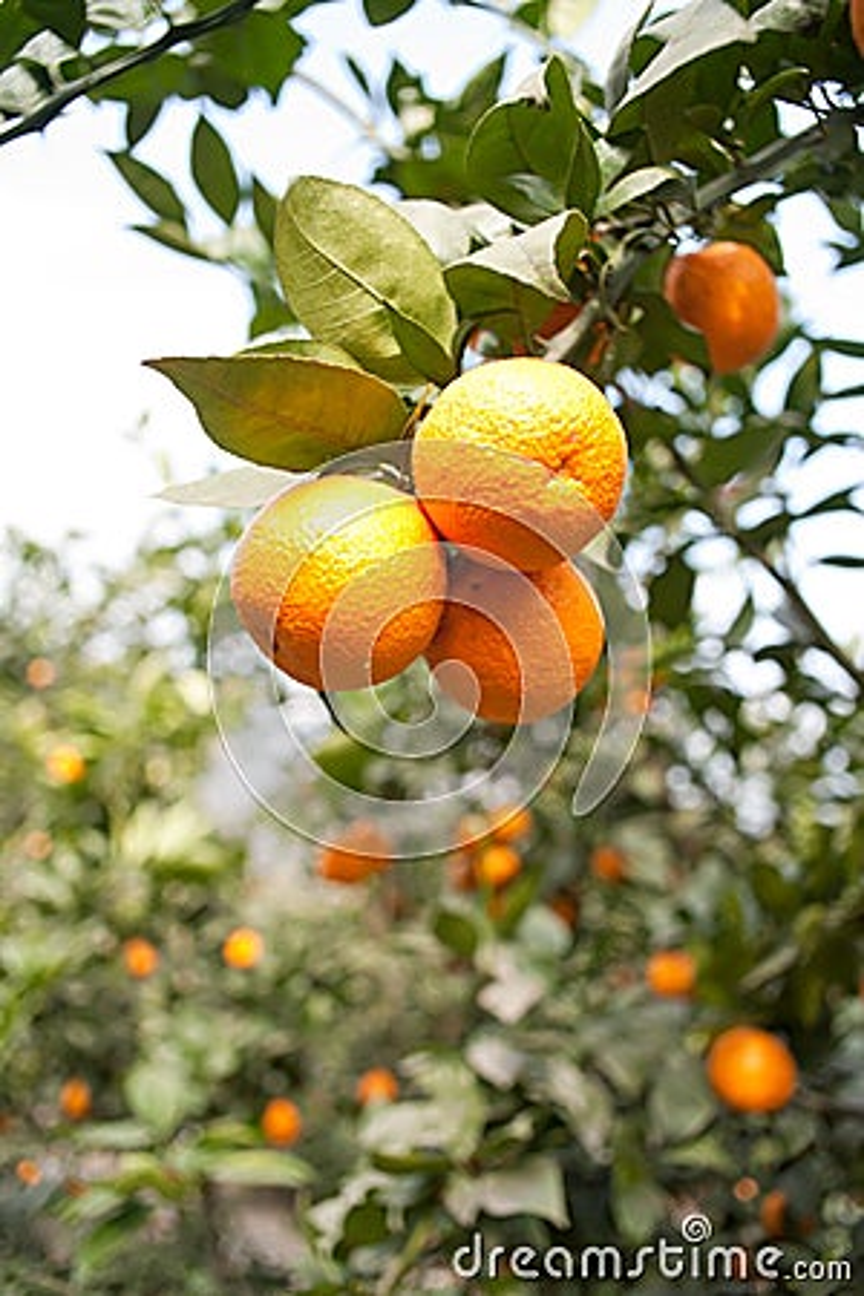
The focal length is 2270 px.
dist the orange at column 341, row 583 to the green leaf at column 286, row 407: 2.4 in
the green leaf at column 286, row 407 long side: 3.4 in
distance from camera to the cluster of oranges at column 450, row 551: 30.4 in
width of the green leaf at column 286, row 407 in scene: 1.4 in
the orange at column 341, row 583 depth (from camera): 29.0 in
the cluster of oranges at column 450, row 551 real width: 5.3 in
